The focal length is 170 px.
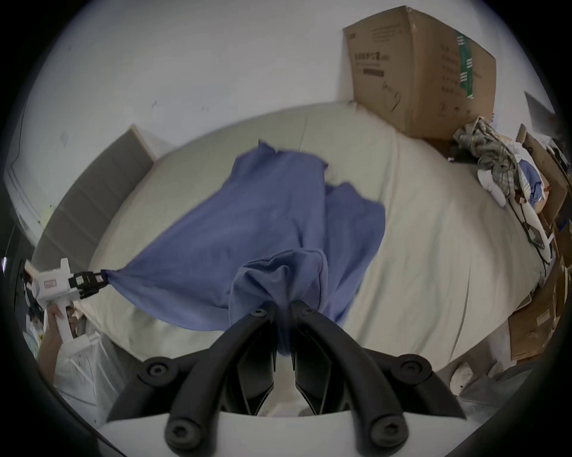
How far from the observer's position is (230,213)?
346mm

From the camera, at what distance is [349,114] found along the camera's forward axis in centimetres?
60.0

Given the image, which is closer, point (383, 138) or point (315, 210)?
point (315, 210)

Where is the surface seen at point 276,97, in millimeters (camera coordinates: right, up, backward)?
(-55, 777, -800)

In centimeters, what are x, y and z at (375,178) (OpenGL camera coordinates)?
(19.8, 11.2, -33.2)

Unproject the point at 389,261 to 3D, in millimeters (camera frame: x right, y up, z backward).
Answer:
(161, -50, -227)

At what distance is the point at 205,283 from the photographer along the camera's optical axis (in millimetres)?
270

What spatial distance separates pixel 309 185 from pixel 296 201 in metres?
0.047

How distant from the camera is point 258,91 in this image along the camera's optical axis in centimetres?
76.2

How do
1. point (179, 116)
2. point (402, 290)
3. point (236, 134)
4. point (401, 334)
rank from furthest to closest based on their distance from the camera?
1. point (179, 116)
2. point (236, 134)
3. point (402, 290)
4. point (401, 334)

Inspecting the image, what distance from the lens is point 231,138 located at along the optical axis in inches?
26.76

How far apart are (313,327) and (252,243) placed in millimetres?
233

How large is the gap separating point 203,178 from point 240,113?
645 mm

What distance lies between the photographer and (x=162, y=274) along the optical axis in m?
0.297

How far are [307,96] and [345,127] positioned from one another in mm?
528

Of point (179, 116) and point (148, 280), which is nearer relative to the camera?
point (148, 280)

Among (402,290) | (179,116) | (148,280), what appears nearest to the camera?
(402,290)

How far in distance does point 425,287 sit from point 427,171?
0.996 feet

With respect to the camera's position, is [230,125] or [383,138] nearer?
[383,138]

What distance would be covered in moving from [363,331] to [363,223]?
17.1cm

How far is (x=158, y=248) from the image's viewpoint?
0.346 m

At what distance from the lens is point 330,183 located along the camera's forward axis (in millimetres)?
345

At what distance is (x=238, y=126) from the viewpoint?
0.793m
